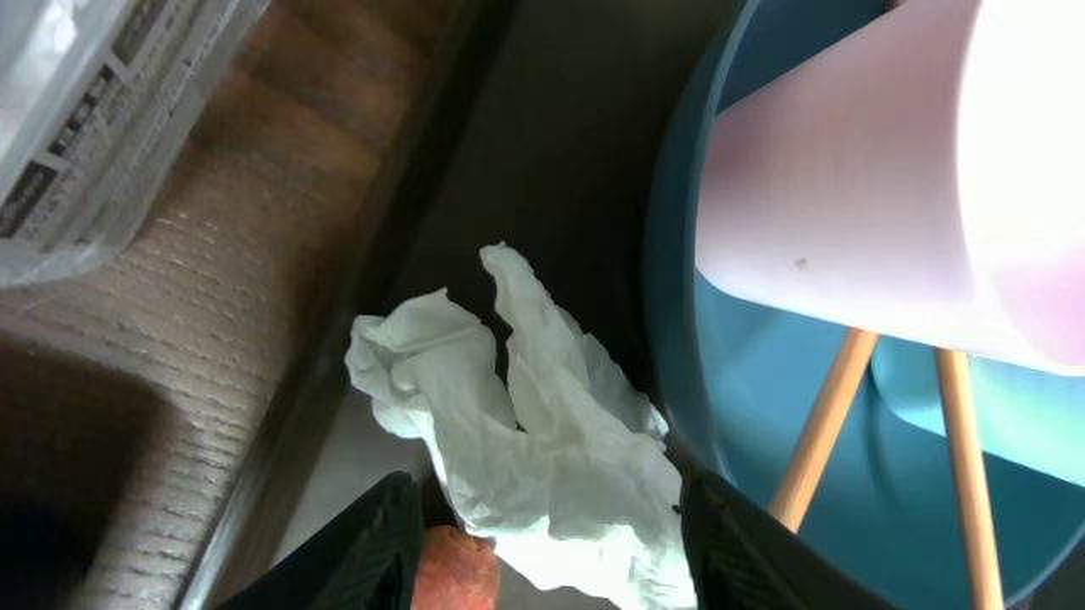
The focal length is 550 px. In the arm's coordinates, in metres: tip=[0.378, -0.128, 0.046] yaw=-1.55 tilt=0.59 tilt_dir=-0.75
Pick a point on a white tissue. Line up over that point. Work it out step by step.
White tissue: pixel (563, 488)
Spot straight below the gripper: (507, 471)
Offset right in the image ≈ 0.010 m
Offset up in the image ≈ -0.003 m
Image right, in the arm's axes = (cos(yaw), sin(yaw)) = (cos(-1.55), sin(-1.55)) = (0.021, -1.000)
Image up, in the arm's axes = (-sin(yaw), cos(yaw)) = (1.000, 0.021)
Move = offset right · image right + offset up · image up = 0.010 · (0.021, -1.000) + (-0.003) · (1.000, 0.021) = (-0.003, -0.010) m
Goal = tip + move = (0.378, -0.128) + (-0.003, -0.010) = (0.375, -0.138) m
Distance to move = √((-0.003)² + (-0.010)²) = 0.010 m
Already lined up (within 0.02 m)? 0.010 < 0.02, so yes
